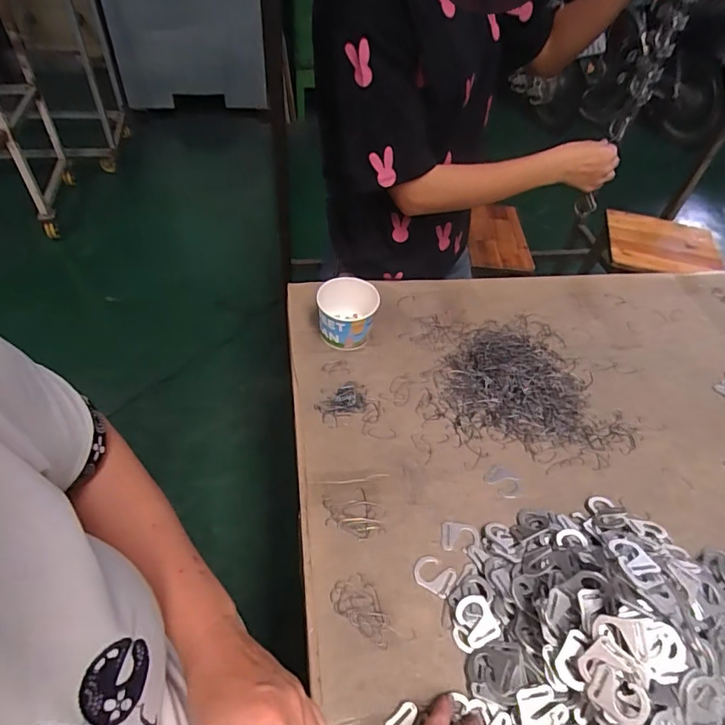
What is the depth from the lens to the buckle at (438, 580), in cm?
53.1
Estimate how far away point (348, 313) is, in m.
0.70
